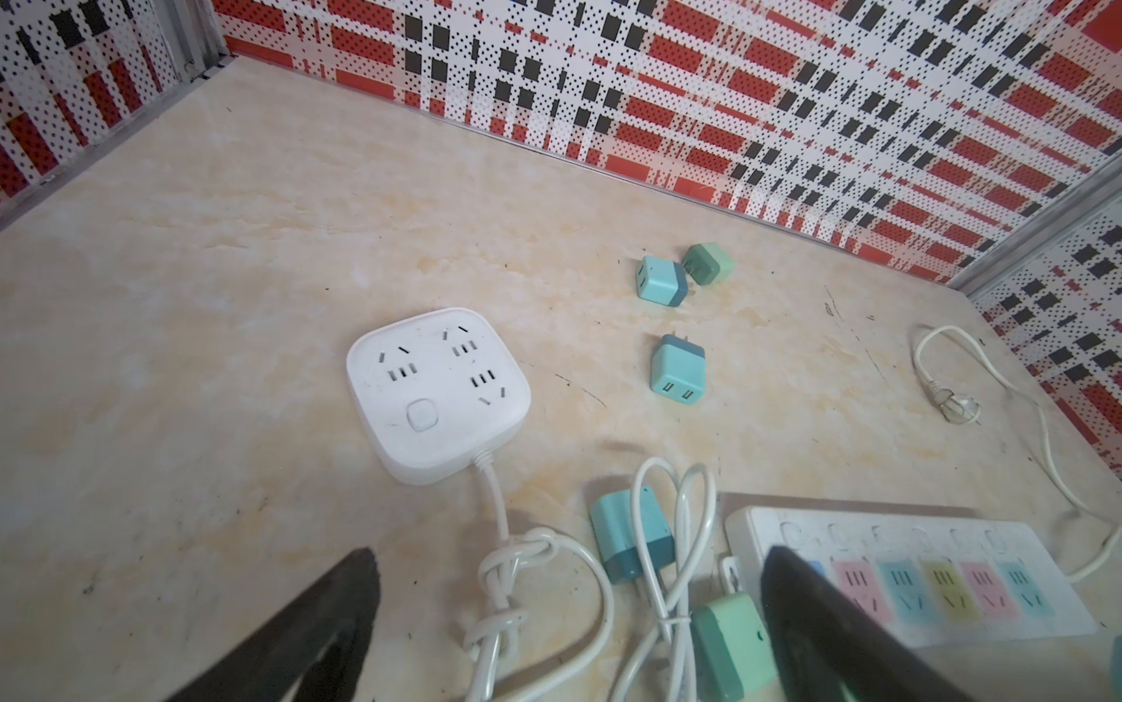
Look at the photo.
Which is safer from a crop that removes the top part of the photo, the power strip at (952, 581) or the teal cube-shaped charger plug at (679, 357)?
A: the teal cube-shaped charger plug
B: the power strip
B
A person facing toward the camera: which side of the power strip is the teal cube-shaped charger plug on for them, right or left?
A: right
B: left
A
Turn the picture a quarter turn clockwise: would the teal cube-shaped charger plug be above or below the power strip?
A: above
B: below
A
